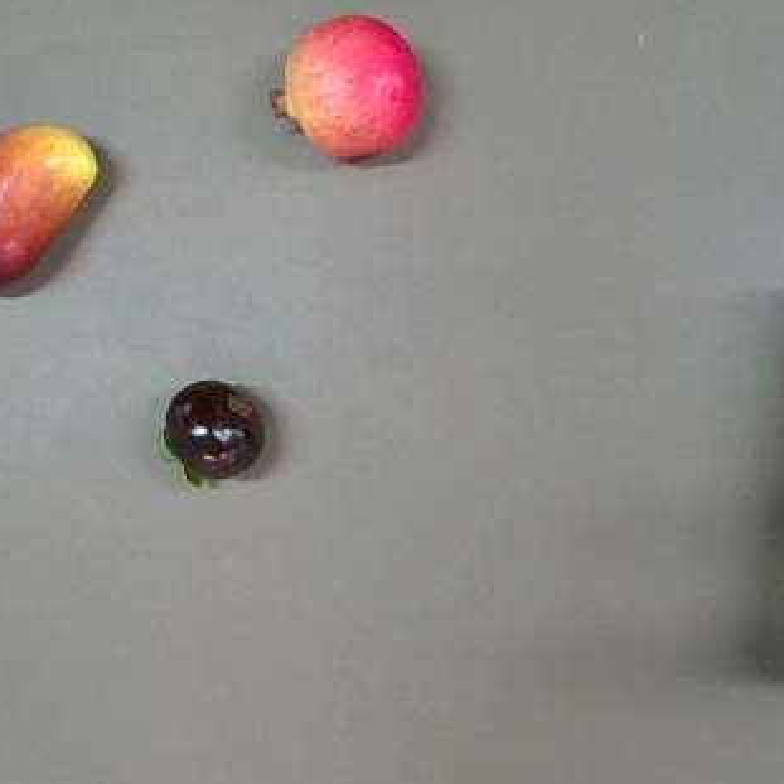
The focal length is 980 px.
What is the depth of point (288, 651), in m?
0.645
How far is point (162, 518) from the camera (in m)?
0.636
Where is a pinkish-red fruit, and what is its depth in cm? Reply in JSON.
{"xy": [351, 92], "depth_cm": 53.1}
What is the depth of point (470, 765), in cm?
65.1
